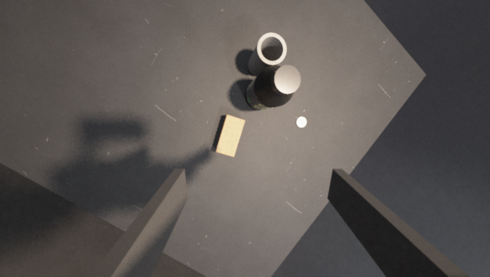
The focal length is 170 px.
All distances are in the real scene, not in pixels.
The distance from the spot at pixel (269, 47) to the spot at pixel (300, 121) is 14.1 cm.
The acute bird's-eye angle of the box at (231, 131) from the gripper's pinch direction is 73°.
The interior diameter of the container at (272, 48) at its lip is 3.2 cm.
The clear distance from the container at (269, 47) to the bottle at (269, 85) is 0.5 cm.
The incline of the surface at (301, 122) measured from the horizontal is 0°.
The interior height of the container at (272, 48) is 6.3 cm.
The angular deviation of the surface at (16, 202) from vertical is 0°.
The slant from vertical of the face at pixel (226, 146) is 90°.
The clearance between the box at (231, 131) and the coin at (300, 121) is 10.2 cm.
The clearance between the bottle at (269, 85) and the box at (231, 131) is 2.7 cm.
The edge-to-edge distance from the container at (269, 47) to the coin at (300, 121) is 10.0 cm.
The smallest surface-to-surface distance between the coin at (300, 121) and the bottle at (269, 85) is 5.9 cm.
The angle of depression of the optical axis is 79°.
